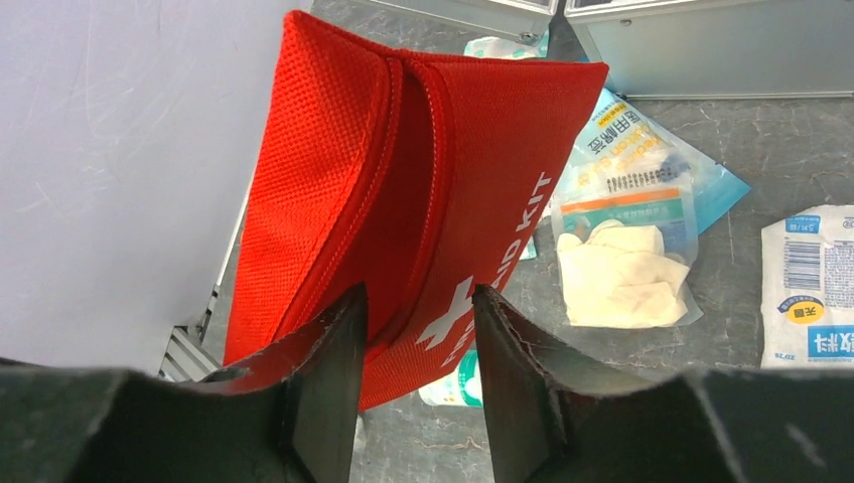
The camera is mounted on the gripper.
the red first-aid pouch seen at (416, 146) fingertip range - 0.06 meters.
TCP approach offset of the white bottle seen at (452, 391) - 0.04 meters.
measured fingertip distance to the white cross seen at (437, 331) - 0.02 meters.
the white bottle seen at (452, 391) horizontal side vs hand - Right.
